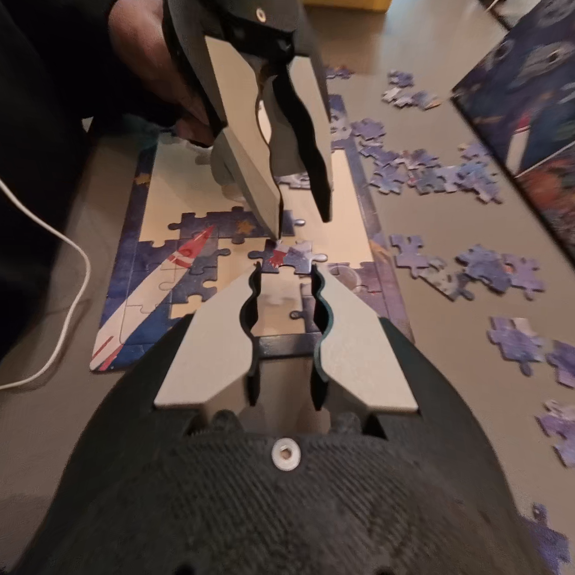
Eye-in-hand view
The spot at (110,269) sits 18.1 cm from the camera.
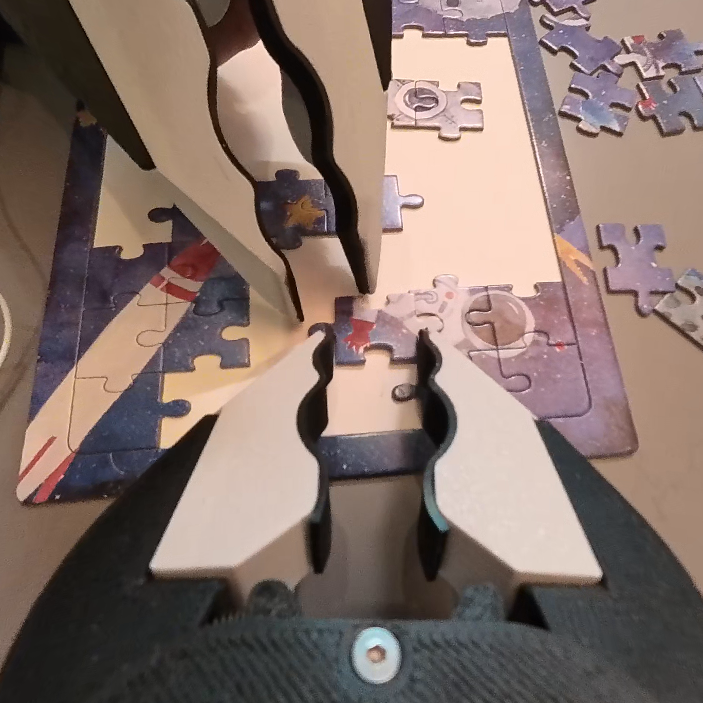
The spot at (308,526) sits 6.9 cm from the camera.
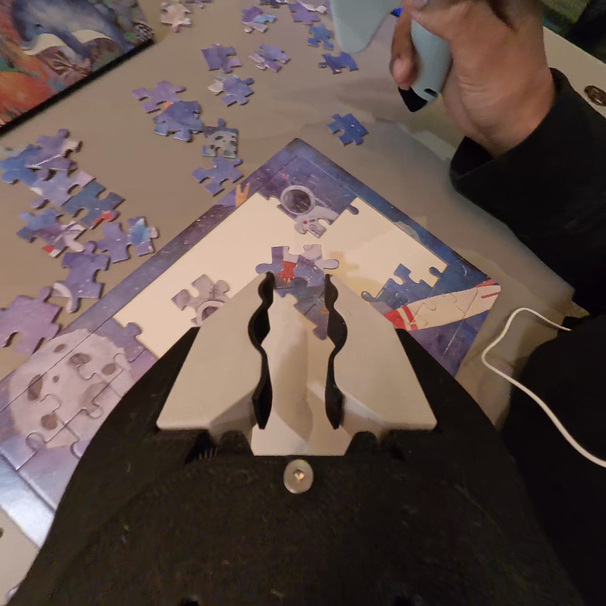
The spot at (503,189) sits 19.2 cm from the camera.
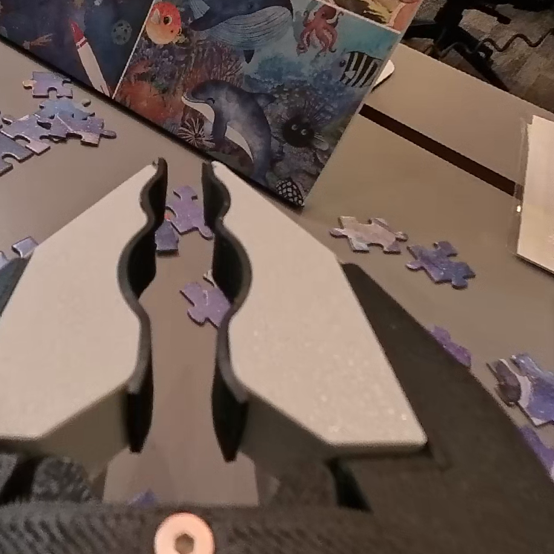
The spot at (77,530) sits 5.2 cm from the camera.
